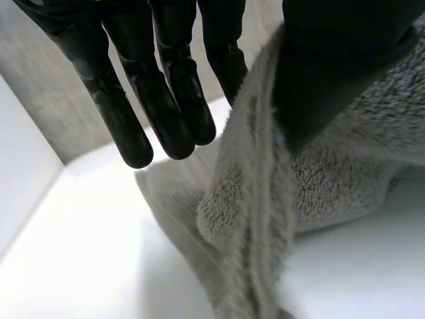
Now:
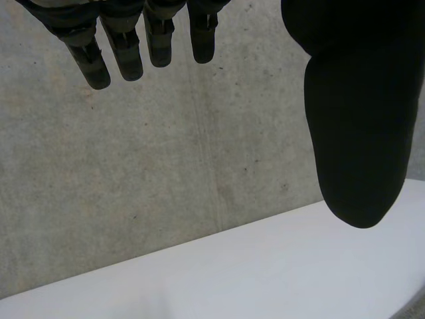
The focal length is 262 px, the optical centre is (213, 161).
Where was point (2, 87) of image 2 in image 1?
out of view
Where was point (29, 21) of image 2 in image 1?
out of view
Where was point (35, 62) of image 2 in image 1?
out of view
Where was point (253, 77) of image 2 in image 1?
out of view
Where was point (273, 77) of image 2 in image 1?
out of view
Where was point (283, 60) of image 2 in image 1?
out of view
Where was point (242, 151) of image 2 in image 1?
out of view
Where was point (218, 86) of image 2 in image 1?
out of view
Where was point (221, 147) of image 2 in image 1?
out of view
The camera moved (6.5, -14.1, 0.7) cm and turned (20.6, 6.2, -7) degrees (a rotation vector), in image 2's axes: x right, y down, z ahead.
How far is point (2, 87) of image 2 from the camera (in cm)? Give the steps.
Same point in image 1: out of view, so can't triangulate
Depth ≈ 53.4 cm
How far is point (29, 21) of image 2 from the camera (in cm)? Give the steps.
Same point in image 1: out of view, so can't triangulate
Depth ≈ 53.8 cm
